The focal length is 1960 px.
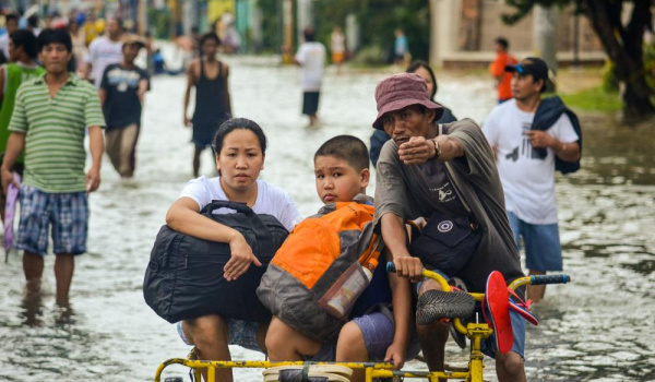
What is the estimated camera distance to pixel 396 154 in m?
7.44

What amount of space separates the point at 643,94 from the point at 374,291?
27.5 metres

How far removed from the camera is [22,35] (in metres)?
14.6

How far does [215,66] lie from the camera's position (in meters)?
22.6

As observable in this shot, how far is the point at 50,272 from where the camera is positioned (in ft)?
47.1

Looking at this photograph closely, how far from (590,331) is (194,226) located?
4666 mm

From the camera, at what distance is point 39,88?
41.0ft

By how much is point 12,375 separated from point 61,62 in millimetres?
2840

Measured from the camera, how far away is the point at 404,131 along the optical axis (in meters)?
7.35

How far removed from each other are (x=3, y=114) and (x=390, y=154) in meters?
7.92

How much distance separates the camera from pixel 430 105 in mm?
7295

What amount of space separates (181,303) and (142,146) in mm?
21077

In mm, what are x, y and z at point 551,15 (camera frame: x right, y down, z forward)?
(4515, -3526, 39469)

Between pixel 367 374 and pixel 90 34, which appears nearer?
pixel 367 374

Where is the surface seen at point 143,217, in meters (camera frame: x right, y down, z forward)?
(-1.70, 0.25, 18.14)

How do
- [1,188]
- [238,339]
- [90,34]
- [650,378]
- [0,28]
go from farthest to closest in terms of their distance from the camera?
[90,34] → [0,28] → [1,188] → [650,378] → [238,339]

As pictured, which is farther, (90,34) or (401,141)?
(90,34)

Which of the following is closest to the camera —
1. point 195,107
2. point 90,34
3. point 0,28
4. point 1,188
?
point 1,188

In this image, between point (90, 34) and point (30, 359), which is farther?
point (90, 34)

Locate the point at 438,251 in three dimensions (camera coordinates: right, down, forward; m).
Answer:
(0.42, 0.23, 7.44)

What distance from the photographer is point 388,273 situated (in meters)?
7.38

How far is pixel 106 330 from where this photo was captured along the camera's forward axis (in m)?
11.8

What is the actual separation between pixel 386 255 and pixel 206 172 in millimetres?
16054
